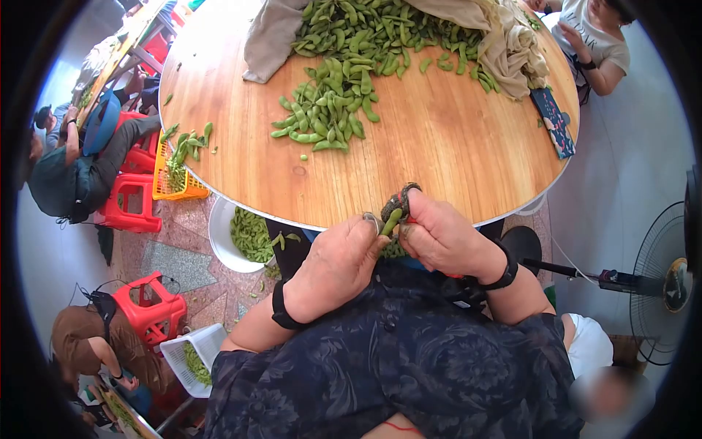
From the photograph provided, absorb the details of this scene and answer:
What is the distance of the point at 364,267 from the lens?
9.10 inches

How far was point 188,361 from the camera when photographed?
2.730 ft

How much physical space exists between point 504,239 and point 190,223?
1.791 m

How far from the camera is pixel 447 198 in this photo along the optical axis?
294mm

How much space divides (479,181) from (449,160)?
0.056 metres

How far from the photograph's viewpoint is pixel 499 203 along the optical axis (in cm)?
29.4

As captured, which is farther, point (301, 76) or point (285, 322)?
point (301, 76)

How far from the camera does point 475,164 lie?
297mm

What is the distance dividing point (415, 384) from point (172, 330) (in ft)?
4.848

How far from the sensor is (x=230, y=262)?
66.8cm

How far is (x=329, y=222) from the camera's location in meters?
0.292

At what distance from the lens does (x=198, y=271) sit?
1045 millimetres

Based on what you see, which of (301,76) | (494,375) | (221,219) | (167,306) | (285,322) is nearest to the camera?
(494,375)

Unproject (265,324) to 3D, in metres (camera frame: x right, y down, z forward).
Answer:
(-0.123, 0.132, 0.251)

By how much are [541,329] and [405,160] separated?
29.9cm

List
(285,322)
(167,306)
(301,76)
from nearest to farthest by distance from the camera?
(285,322), (301,76), (167,306)

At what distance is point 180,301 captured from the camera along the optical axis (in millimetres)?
1000

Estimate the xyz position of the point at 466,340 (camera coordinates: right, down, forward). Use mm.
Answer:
(115, 126, 196)

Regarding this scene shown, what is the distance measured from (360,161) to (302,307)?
0.649 feet

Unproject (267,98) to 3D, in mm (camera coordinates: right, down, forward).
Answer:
(-146, -197, 296)

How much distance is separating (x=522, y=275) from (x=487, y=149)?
0.640 ft
